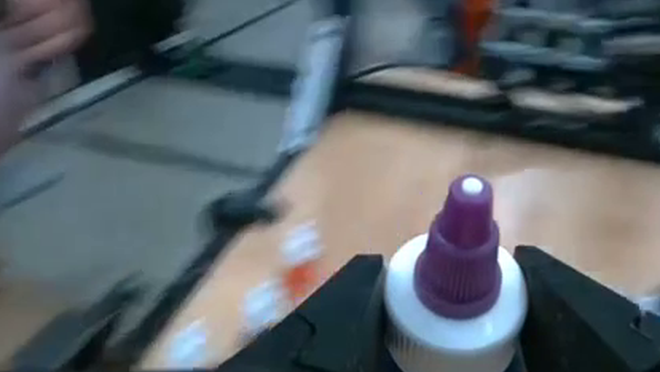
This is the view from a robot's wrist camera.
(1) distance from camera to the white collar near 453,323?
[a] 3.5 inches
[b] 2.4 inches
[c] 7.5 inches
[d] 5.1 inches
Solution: a
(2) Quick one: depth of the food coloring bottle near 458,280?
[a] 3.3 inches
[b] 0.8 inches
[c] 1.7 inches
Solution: a
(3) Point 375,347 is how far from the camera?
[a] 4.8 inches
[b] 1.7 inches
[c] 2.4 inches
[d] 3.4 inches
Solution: d
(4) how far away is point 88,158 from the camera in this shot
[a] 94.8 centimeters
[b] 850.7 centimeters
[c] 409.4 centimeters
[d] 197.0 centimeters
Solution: d
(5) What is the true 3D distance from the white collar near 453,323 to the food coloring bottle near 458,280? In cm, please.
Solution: 0.9 centimeters
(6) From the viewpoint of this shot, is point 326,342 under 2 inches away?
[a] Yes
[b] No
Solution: b
